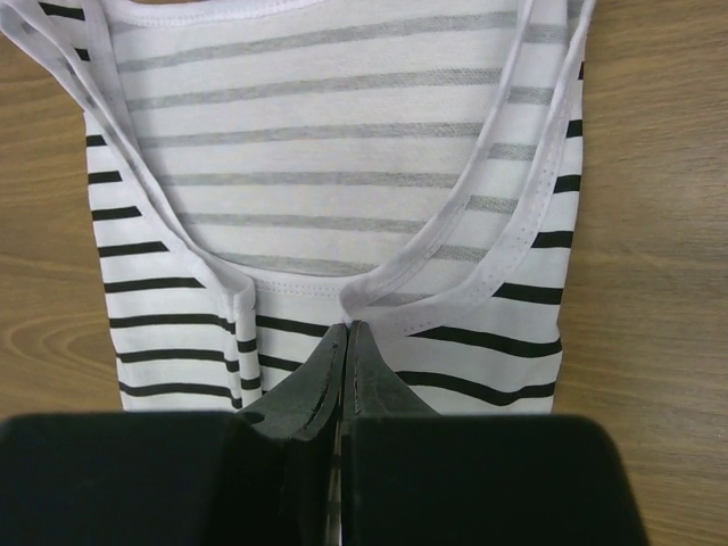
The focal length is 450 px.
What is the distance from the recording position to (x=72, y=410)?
277 mm

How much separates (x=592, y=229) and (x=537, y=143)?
3.4 centimetres

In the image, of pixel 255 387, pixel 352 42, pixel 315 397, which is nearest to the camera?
pixel 315 397

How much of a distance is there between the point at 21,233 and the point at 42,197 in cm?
3.3

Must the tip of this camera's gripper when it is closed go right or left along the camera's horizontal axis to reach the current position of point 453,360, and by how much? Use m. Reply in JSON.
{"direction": "right", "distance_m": 0.039}

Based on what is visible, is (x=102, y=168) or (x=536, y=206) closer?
(x=536, y=206)

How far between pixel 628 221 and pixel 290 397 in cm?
12.4

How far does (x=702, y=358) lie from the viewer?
144 millimetres

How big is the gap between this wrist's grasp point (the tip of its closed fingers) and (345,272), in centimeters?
4.2

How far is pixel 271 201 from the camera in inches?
7.63

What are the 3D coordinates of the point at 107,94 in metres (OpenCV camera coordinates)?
(-0.125, -0.088, 0.216)

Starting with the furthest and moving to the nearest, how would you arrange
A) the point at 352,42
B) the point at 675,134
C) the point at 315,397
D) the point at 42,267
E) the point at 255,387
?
the point at 42,267 > the point at 255,387 > the point at 352,42 > the point at 675,134 > the point at 315,397

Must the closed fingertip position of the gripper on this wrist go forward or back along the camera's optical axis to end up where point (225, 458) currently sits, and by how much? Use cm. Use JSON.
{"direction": "back", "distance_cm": 11.6}

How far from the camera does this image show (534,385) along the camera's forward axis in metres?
0.164

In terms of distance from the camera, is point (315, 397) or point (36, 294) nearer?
point (315, 397)

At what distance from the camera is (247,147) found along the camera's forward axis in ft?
0.636

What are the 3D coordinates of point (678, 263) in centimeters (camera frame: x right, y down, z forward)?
(10.0, -0.4, 14.3)

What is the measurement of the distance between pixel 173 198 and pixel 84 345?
0.389 feet

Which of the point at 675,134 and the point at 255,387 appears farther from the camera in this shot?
the point at 255,387

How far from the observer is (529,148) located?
0.504 ft

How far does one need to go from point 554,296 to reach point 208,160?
156 millimetres

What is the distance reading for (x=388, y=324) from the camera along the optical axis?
0.589 ft

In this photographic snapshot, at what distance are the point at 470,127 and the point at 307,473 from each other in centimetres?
14.1

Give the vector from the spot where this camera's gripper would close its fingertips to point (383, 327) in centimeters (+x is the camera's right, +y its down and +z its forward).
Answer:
(1.2, 0.1, 3.1)

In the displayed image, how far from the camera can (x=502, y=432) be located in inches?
1.30

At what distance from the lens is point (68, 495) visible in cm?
3.1

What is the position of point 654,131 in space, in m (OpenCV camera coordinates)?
(0.091, -0.046, 0.140)
